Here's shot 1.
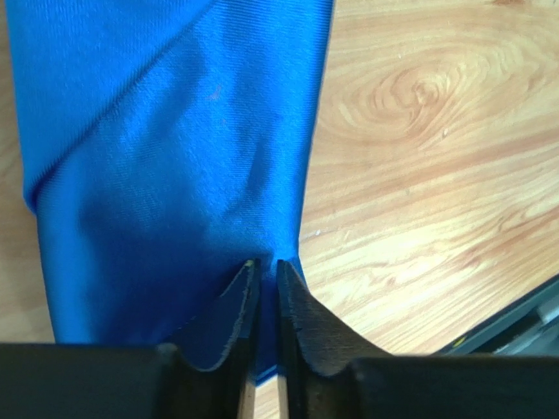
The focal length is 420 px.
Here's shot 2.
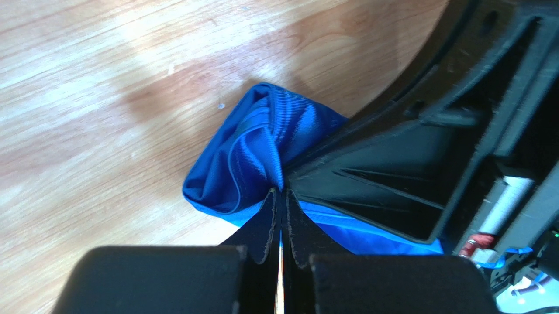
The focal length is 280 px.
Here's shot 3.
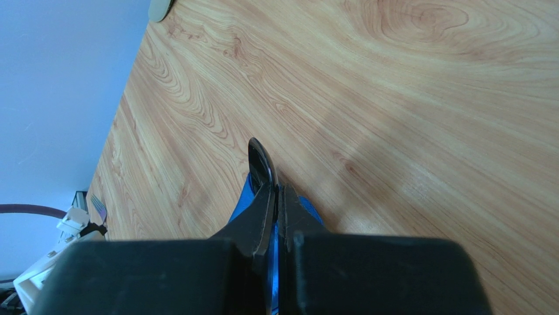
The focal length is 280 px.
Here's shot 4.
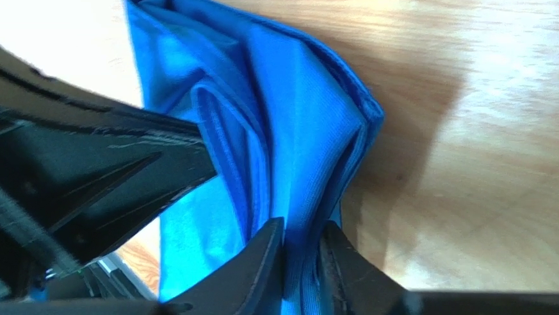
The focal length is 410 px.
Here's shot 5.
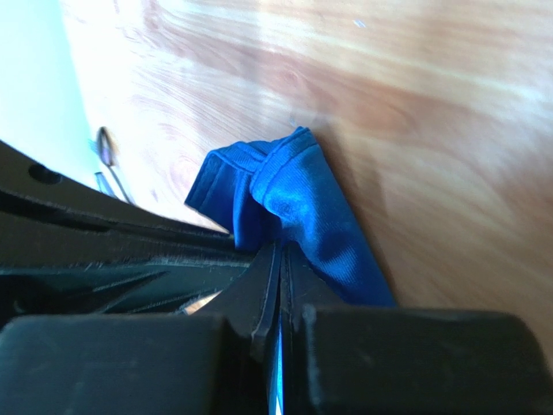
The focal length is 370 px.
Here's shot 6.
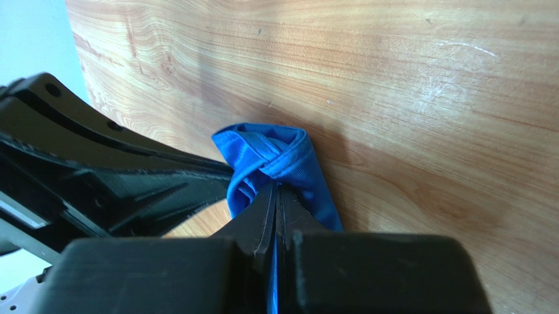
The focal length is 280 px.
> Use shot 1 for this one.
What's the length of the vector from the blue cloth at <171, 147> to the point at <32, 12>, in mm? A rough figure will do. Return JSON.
{"answer_mm": 46}
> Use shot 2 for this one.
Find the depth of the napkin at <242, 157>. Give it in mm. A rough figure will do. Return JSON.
{"answer_mm": 127}
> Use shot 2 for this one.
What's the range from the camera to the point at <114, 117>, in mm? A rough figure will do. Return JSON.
{"answer_mm": 121}
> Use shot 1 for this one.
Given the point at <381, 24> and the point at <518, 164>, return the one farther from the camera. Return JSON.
{"answer": "point at <518, 164>"}
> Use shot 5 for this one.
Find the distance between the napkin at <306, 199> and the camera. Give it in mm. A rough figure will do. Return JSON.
{"answer_mm": 117}
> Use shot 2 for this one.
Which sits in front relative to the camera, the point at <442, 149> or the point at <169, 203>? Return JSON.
{"answer": "point at <442, 149>"}
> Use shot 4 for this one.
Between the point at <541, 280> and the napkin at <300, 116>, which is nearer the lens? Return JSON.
{"answer": "point at <541, 280>"}
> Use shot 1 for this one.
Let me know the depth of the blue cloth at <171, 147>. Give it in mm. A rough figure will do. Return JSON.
{"answer_mm": 121}
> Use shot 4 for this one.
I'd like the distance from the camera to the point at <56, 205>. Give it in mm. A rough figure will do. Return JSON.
{"answer_mm": 161}
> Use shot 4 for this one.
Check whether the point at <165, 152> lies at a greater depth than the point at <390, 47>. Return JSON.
{"answer": true}
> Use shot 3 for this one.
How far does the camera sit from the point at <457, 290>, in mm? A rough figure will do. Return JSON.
{"answer_mm": 30}
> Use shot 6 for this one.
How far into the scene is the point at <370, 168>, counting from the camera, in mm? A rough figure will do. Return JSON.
{"answer_mm": 121}
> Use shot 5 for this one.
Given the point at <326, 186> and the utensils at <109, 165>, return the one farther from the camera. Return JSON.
{"answer": "utensils at <109, 165>"}
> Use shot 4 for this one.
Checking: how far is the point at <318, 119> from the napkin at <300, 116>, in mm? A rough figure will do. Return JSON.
{"answer_mm": 9}
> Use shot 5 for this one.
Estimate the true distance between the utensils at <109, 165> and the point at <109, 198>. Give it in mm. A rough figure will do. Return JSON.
{"answer_mm": 435}
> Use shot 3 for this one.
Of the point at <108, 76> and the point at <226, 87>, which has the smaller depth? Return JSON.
{"answer": "point at <226, 87>"}
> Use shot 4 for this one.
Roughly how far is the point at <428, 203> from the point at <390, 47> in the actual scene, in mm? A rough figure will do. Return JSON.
{"answer_mm": 50}
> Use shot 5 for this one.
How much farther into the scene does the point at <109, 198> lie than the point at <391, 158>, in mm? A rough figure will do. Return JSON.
{"answer_mm": 26}
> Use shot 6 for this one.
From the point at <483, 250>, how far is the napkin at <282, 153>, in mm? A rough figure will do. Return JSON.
{"answer_mm": 82}
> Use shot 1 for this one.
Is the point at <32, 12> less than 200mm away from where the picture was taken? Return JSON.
{"answer": true}
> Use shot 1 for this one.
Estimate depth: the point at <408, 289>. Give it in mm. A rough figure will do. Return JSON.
{"answer_mm": 226}
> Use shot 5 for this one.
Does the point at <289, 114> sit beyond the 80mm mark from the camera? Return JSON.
{"answer": true}
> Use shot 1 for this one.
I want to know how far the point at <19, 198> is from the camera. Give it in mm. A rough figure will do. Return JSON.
{"answer_mm": 110}
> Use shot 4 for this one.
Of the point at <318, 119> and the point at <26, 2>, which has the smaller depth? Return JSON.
{"answer": "point at <318, 119>"}
